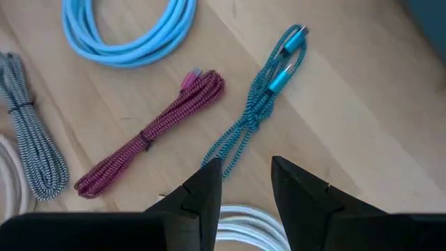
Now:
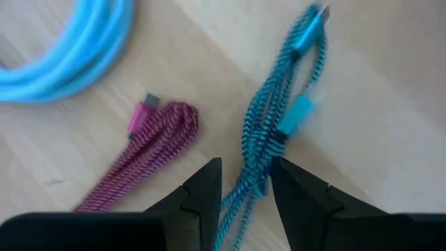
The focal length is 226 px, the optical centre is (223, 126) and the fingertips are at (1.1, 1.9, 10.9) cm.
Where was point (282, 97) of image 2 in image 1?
[275, 75]
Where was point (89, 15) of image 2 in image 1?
[171, 16]
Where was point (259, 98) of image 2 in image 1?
[261, 74]
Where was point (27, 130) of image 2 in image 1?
[113, 83]
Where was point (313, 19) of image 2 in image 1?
[297, 33]
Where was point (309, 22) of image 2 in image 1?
[295, 34]
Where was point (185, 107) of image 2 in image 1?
[217, 76]
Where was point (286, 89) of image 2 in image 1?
[277, 70]
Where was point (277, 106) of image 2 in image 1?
[270, 80]
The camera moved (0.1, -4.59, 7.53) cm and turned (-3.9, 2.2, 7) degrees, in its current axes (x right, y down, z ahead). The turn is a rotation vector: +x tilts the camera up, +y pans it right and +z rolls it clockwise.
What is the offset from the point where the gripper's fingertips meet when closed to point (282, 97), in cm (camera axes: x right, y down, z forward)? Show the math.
In image 1: (275, 75)
Lens distortion: small
Corrected for the turn = (275, 75) rotated by (3.9, -2.2, -7) degrees = (259, 53)
Disparity in y = 53 - 97 = -44 px
Pixels from centre = 53 - 126 = -73 px
Depth = (focal length * move down - pixels from centre * move ahead) / disparity = (226 * (-4.59) - (-73) * 7.53) / (-44) = (-1037.34 - (-549.69)) / (-44) = -487.65 / (-44) = 11.1 cm
Right of the camera = (x - centre x) * depth / focal length = (282 - 223) * 11.1 / 226 = 2.9 cm
Down from the camera = (y - centre y) * depth / focal length = (97 - 126) * 11.1 / 226 = -1.4 cm
Offset = (right, down, depth) - fingertips = (2.9, -1.4, 11.1) - (1.1, 1.9, 10.9) = (1.8, -3.3, 0.2) cm
Between the fingers? no
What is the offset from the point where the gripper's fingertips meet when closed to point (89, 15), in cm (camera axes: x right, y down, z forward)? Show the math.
In image 1: (171, 16)
Lens distortion: small
Corrected for the turn = (171, 16) rotated by (3.9, -2.2, -7) degrees = (145, 3)
Disparity in x = 145 - 89 = 56 px
Pixels from centre = 145 - 223 = -78 px
Depth = (focal length * move right - pixels from centre * move ahead) / disparity = (226 * 0.1 - (-78) * 7.53) / 56 = (22.6 - (-587.34)) / 56 = 609.94 / 56 = 10.9 cm
Right of the camera = (x - centre x) * depth / focal length = (89 - 223) * 10.9 / 226 = -6.5 cm
Down from the camera = (y - centre y) * depth / focal length = (15 - 126) * 10.9 / 226 = -5.4 cm
Offset = (right, down, depth) - fingertips = (-6.5, -5.4, 10.9) - (1.1, 1.9, 10.9) = (-7.6, -7.3, 0.0) cm
Between the fingers? no
